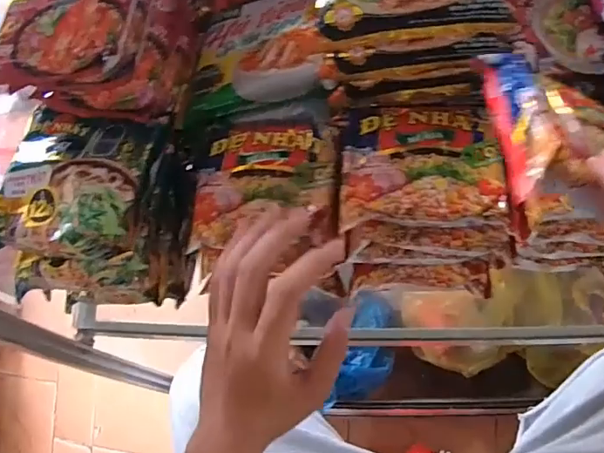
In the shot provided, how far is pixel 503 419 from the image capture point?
3.305ft

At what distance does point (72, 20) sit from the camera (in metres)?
0.374

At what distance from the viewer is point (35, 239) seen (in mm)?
387

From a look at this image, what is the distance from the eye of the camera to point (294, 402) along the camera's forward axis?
35.1 cm

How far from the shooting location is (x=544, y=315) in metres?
0.897

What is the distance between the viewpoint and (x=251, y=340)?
334 mm

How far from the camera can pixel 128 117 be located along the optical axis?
1.440 ft

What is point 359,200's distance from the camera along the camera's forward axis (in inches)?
15.23

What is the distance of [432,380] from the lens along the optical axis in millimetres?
1278

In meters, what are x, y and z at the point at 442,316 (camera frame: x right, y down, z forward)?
(0.240, 0.155, 0.895)

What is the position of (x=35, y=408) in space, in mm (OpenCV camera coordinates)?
(-709, 443, 1214)
